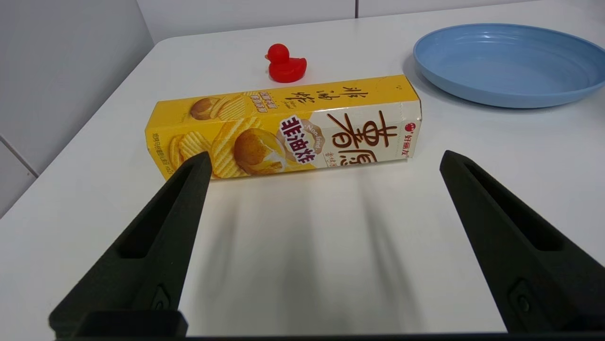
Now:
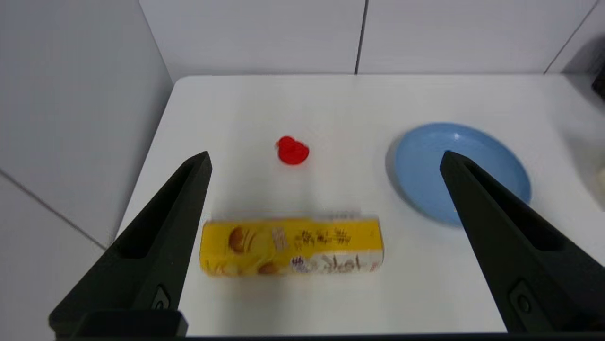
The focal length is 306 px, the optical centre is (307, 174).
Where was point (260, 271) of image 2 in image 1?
[236, 152]
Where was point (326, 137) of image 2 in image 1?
[326, 59]
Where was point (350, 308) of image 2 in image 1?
[381, 202]
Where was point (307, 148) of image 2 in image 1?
[304, 61]
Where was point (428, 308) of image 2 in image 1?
hidden
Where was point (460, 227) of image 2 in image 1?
[518, 109]
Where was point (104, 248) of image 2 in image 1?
[30, 169]
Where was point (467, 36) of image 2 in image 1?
out of view
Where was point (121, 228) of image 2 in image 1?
[62, 154]
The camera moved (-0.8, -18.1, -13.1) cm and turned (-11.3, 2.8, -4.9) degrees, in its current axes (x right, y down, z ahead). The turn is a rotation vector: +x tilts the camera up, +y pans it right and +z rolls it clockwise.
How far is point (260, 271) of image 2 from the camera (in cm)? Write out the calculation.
Match in image 1: (236, 152)
Lens distortion: small
With the camera's turn undone = (236, 152) rotated by (11.3, -2.8, 4.9) degrees = (222, 82)
Disparity in y = 82 - 271 = -189 px
Pixels from centre = 82 - 174 = -92 px
Depth = (focal length × move down - pixels from centre × move ahead) / disparity = (306 × (-18.1) - (-92) × (-13.1)) / (-189) = (-5538.6 - 1205.2) / (-189) = -6743.8 / (-189) = 35.7 cm
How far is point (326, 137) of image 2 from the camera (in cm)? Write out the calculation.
Match in image 1: (326, 59)
Lens distortion: small
With the camera's turn undone = (326, 59) rotated by (11.3, -2.8, 4.9) degrees = (326, -14)
Disparity in y = -14 - 137 = -151 px
Pixels from centre = -14 - 174 = -188 px
Depth = (focal length × move down - pixels from centre × move ahead) / disparity = (306 × (-18.1) - (-188) × (-13.1)) / (-151) = (-5538.6 - 2462.8) / (-151) = -8001.4 / (-151) = 53.0 cm
